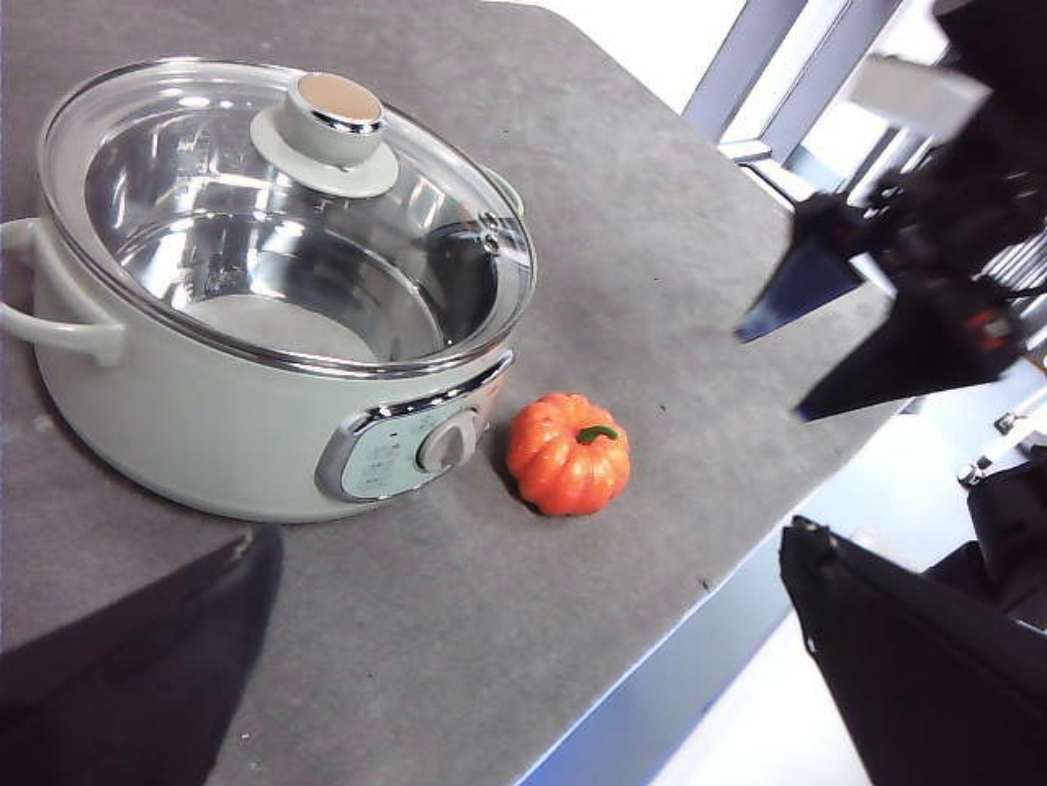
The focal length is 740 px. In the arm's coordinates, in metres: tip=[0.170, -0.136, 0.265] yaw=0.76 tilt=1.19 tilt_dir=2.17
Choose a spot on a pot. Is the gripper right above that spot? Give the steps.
Pot: pixel (246, 393)
Going straight down, the gripper lands: below the image
Offset right in the image ≈ -0.073 m
Offset up in the image ≈ 0.150 m
Image right, in the arm's axes = (cos(yaw), sin(yaw)) = (cos(0.76), sin(0.76)) = (0.725, 0.689)
Image up, in the arm's axes = (-sin(yaw), cos(yaw)) = (-0.689, 0.725)
Move = offset right × image right + offset up × image up = -0.073 × (0.725, 0.689) + 0.150 × (-0.689, 0.725) = (-0.156, 0.058) m
Goal = tip + move = (0.170, -0.136) + (-0.156, 0.058) = (0.014, -0.078) m
Length of the move = √((-0.156)² + 0.058²) = 0.166 m
Lined up (within 0.02 m)? 0.166 ≥ 0.02, so no
